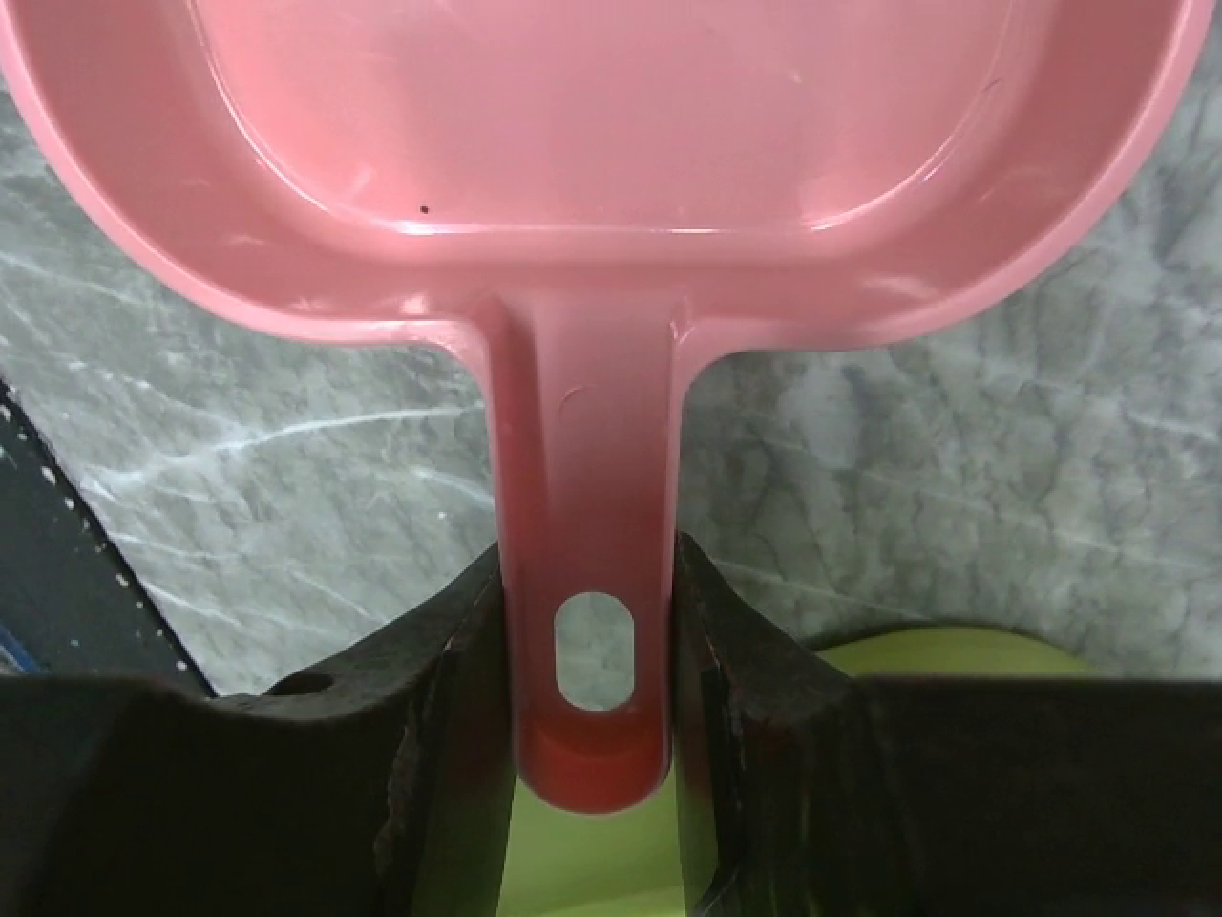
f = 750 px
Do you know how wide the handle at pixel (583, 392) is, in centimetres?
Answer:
2.6 cm
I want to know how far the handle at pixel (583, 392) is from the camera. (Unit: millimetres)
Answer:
107 mm
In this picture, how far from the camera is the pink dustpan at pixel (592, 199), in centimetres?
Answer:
12.1 cm
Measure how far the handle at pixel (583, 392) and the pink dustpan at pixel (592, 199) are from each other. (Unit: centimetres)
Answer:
3.5 cm
